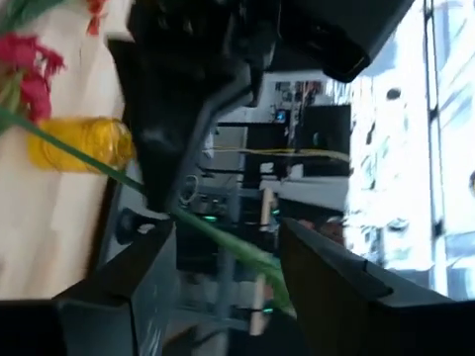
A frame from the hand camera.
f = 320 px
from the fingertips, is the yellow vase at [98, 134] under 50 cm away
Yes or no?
yes
